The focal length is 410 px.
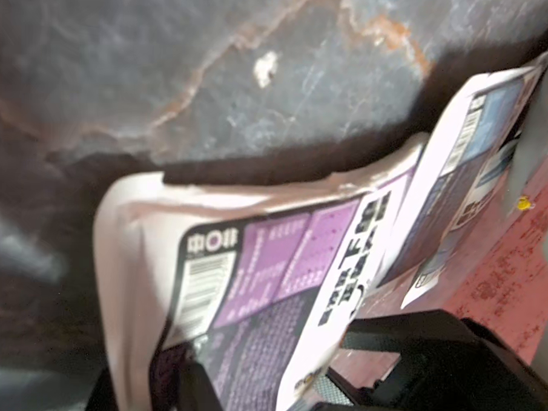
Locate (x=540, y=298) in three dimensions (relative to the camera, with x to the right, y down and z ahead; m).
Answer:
(0.390, 0.126, 0.807)

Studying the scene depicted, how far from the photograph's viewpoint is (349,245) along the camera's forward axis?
12.2 cm

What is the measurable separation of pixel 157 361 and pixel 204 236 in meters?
0.027

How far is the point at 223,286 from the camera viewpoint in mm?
87

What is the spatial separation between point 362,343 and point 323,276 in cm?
8.5

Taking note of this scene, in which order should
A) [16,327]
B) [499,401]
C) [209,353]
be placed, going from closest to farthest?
[16,327] < [209,353] < [499,401]

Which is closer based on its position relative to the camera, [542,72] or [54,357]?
[54,357]

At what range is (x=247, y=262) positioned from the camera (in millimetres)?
89

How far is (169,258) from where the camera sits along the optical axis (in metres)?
0.072

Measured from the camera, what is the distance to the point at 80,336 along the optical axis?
0.261ft

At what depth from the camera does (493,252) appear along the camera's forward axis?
83.4 centimetres

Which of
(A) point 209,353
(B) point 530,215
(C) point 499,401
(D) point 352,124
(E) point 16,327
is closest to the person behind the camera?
(E) point 16,327

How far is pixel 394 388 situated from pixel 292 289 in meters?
0.124

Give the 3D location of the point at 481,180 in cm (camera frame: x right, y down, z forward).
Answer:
(10.2, -1.5, 25.6)

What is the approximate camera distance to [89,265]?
69 mm

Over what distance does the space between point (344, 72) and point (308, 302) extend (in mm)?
59

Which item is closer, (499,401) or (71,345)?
(71,345)

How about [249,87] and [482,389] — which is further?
[482,389]

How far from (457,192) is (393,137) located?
0.276 feet

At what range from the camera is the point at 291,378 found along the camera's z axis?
148mm

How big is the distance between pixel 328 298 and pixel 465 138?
0.081 metres

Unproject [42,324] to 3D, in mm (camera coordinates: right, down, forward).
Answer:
(-42, 21, 68)

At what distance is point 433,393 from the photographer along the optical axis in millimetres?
212
